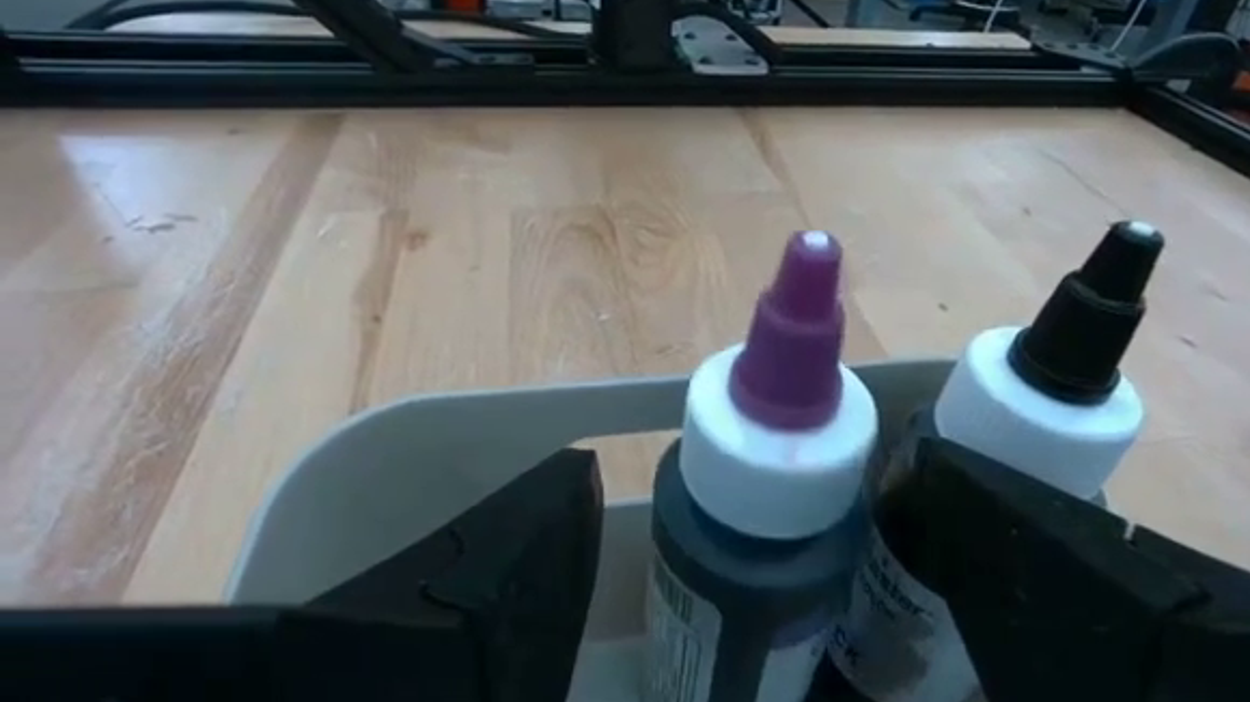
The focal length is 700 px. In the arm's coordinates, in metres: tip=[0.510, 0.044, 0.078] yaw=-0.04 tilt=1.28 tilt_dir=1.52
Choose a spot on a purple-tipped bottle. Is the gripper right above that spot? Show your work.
Purple-tipped bottle: at (768, 502)
Spot straight below the gripper: (761, 466)
Offset right in the picture ≈ -0.001 m
Offset up in the picture ≈ -0.017 m
Picture right, in the arm's axes = (cos(yaw), sin(yaw)) = (cos(-0.04), sin(-0.04)) = (0.999, -0.040)
Picture up, in the arm's axes = (-sin(yaw), cos(yaw)) = (0.040, 0.999)
Move = offset right × picture right + offset up × picture up = -0.001 × (0.999, -0.040) + (-0.017) × (0.040, 0.999) = (-0.002, -0.017) m
New position = tip + move = (0.510, 0.044) + (-0.002, -0.017) = (0.508, 0.027) m
Distance to move = √((-0.002)² + (-0.017)²) = 0.017 m
Lined up (within 0.02 m)? 0.017 < 0.02, so yes
